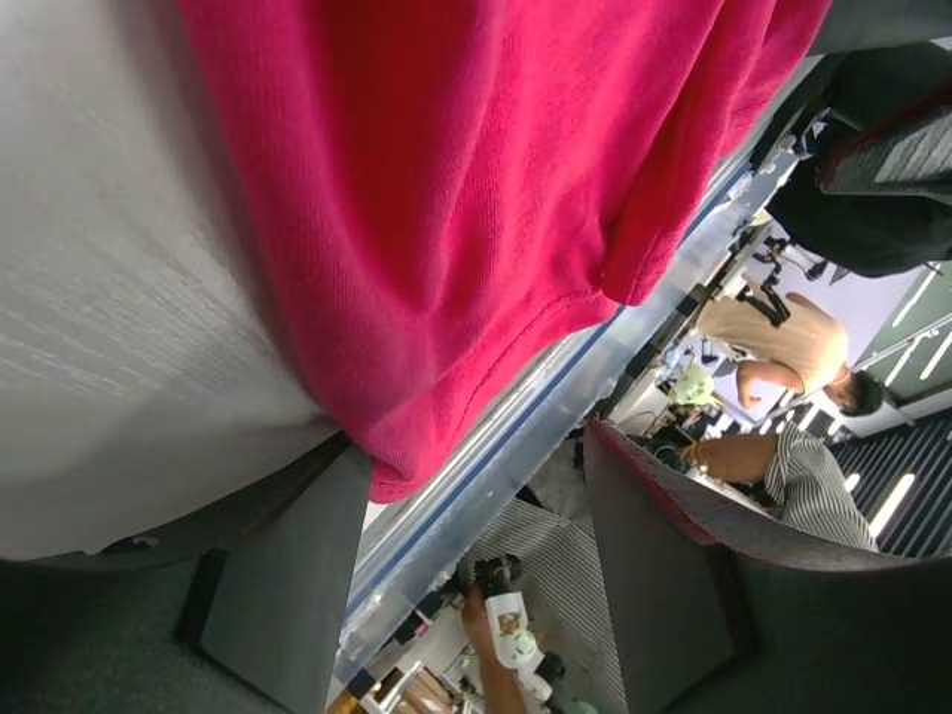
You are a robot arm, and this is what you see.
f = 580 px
I need the distance between the fingertips and the pink cloth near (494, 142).
(A) 37 mm
(B) 175 mm
(C) 80 mm
C
